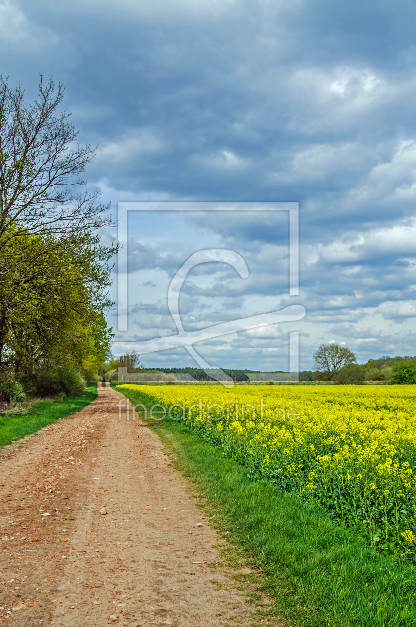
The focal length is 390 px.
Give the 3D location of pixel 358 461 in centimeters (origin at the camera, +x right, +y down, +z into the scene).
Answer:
(250, 245, 655)

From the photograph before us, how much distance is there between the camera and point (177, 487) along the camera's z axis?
7.96 m

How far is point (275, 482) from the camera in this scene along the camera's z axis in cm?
742

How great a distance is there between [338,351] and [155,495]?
7624 cm

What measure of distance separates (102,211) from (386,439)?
14369 millimetres

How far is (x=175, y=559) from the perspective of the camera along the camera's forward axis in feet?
15.3

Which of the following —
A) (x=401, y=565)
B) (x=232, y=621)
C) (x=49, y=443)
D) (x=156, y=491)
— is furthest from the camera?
(x=49, y=443)

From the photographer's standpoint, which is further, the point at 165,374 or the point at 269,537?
the point at 165,374

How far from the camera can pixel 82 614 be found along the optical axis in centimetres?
342

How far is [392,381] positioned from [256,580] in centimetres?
6835

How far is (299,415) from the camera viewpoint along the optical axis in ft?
41.5

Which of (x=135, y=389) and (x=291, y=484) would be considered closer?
(x=291, y=484)

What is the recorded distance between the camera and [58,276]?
702 inches

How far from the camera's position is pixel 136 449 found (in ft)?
40.0

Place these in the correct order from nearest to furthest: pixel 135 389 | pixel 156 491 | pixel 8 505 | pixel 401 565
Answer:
pixel 401 565 < pixel 8 505 < pixel 156 491 < pixel 135 389

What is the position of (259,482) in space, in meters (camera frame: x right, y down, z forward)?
(0.99, 3.22, 7.51)

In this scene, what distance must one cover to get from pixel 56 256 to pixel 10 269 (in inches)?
110

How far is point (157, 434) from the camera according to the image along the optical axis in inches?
608

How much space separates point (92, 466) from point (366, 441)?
647 cm

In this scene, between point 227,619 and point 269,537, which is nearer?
point 227,619

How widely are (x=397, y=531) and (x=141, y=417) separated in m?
18.7

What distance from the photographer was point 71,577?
4.09 metres

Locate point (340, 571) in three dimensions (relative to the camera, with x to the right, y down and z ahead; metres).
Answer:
(1.37, 2.66, 4.06)
